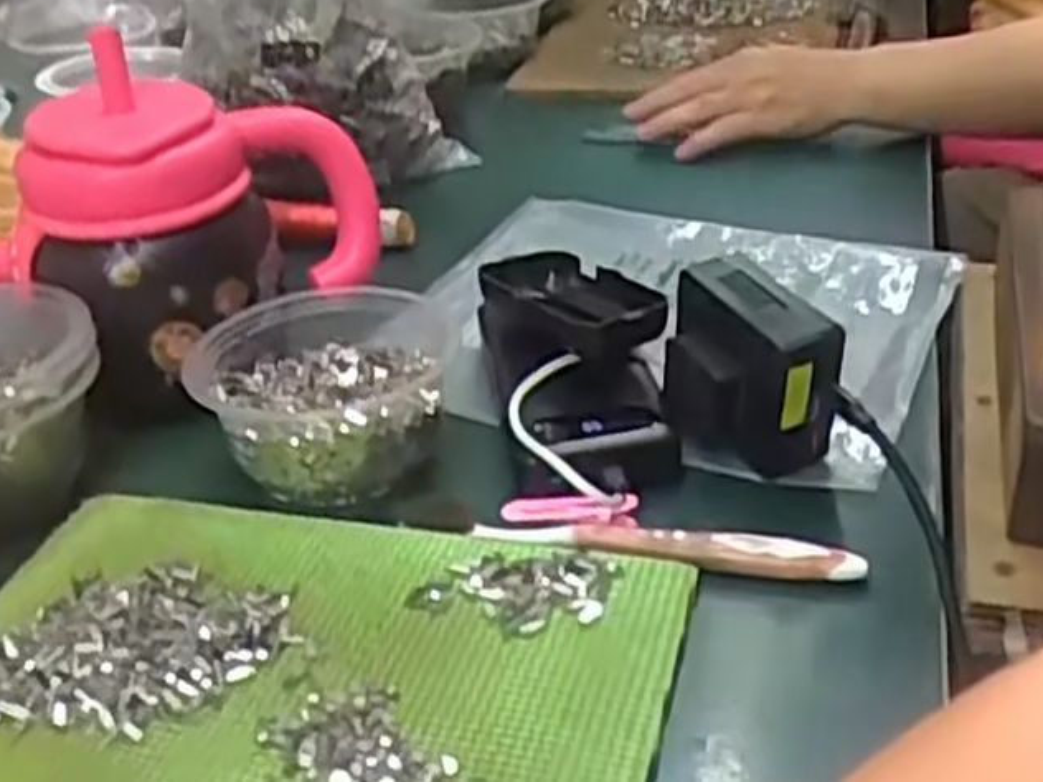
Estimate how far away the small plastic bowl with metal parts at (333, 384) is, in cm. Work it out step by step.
Edges: (180, 377), (442, 377)
True size ≈ 11.6 cm
Apparent size = 442 - 180 = 262 px
Focal length ≈ 1260 px
Depth = focal length * true size / apparent size = 1260 * 11.6 / 262 = 55.8 cm
